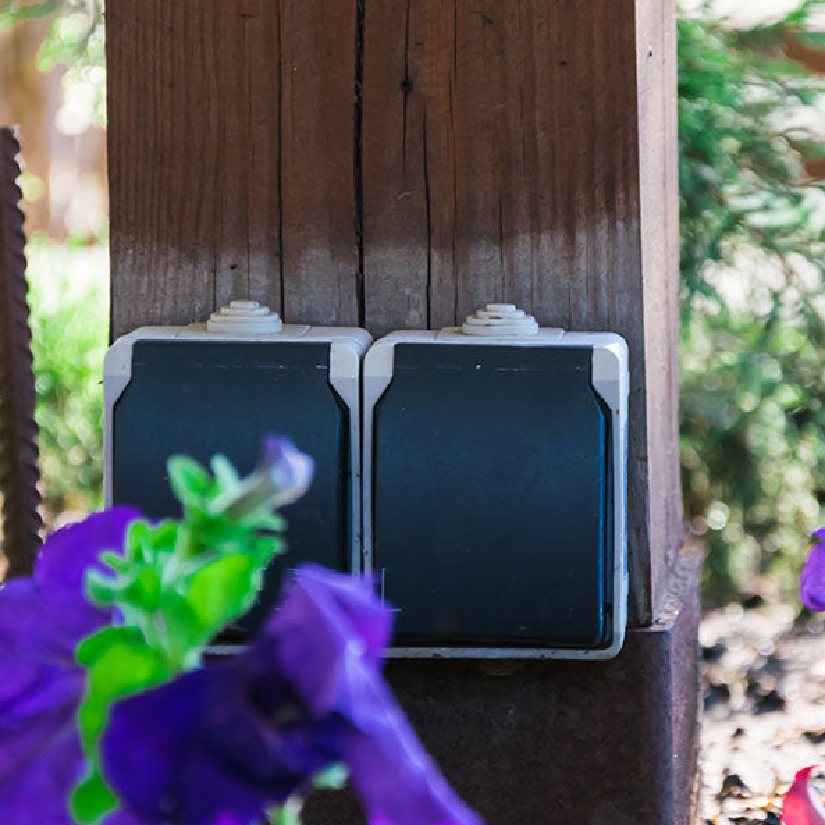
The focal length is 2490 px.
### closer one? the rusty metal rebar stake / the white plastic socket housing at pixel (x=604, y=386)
white plastic socket housing

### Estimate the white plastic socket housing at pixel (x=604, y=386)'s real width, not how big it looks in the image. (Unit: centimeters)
7.6

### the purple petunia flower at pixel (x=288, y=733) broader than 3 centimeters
yes

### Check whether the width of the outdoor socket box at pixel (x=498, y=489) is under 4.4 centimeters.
no

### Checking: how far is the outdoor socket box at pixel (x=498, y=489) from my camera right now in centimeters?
69.0

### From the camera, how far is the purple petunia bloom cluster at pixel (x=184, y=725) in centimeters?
47.8

